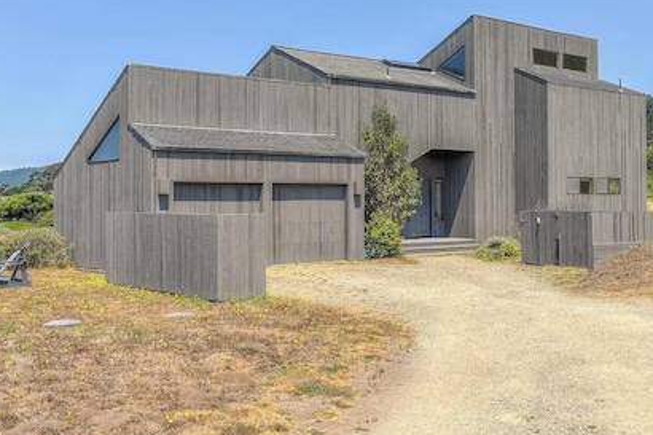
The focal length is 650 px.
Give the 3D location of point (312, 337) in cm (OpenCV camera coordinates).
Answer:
(-19, 165, 911)

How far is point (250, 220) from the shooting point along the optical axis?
39.7ft

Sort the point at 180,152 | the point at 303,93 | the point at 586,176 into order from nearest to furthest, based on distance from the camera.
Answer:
the point at 180,152, the point at 303,93, the point at 586,176

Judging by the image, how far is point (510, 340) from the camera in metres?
9.07

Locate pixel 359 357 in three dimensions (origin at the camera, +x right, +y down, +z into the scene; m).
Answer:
(0.40, 1.72, 8.11)

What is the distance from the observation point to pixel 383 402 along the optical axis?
6.40 m

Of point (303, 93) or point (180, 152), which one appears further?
point (303, 93)

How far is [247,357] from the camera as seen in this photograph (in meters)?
7.87

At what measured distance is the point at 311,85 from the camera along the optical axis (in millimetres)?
21031

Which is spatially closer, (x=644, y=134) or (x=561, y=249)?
(x=561, y=249)

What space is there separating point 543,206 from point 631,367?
16755mm

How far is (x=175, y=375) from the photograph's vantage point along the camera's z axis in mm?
7049

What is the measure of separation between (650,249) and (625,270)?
191cm

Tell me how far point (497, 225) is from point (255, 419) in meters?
20.4

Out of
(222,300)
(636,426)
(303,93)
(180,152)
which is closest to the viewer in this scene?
(636,426)

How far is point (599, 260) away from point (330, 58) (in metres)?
12.8

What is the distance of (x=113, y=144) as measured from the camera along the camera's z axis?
60.3 ft

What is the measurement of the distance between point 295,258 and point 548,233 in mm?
7267

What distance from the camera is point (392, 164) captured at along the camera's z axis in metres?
21.4

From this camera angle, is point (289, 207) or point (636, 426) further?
point (289, 207)

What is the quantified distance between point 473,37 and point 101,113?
13.6m

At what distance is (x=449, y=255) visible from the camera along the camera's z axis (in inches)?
879

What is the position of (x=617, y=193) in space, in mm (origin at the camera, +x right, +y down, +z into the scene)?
(11473, -968, 25847)
